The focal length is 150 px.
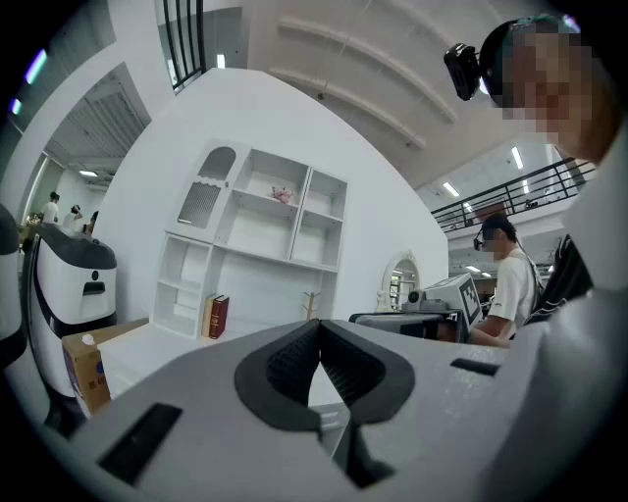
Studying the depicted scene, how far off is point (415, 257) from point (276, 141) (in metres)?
1.73

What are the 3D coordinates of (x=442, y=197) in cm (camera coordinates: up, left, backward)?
(195.4, -474.3, -445.6)

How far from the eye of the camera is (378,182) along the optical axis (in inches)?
56.12

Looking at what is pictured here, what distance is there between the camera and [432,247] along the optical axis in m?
1.58

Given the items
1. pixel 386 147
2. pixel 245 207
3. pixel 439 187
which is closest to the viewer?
pixel 245 207

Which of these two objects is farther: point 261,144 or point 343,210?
point 261,144

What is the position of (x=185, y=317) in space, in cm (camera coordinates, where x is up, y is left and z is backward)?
(-42.9, 81.9, -69.9)

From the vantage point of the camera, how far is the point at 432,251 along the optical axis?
157.1 cm

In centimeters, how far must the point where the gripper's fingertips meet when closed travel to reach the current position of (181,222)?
88.2

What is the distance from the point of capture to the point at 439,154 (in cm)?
342.4

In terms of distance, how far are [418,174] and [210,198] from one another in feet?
19.07

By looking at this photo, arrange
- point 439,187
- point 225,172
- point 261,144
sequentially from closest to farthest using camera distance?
point 225,172 → point 261,144 → point 439,187

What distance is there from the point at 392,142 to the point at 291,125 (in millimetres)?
4348

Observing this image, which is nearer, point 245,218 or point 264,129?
point 245,218

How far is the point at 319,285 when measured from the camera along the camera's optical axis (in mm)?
1036

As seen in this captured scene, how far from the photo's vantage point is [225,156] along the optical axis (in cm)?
72.0

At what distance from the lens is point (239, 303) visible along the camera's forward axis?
851mm

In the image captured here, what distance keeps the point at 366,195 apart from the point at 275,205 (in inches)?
35.73

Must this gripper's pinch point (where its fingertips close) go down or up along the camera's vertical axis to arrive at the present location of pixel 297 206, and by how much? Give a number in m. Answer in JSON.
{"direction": "up", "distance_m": 0.298}

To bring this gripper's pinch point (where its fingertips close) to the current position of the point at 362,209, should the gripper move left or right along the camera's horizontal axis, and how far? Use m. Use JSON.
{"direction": "right", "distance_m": 0.406}

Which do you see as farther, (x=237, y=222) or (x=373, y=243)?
(x=373, y=243)

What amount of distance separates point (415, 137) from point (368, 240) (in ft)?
17.05

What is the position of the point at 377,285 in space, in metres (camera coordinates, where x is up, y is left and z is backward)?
(-0.320, -0.524, -1.210)

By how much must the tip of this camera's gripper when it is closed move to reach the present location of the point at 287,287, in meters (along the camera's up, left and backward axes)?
(-0.207, 0.207, -0.852)

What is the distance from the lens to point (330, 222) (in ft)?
3.11

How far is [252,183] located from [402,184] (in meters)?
1.66

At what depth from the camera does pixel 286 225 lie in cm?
103.2
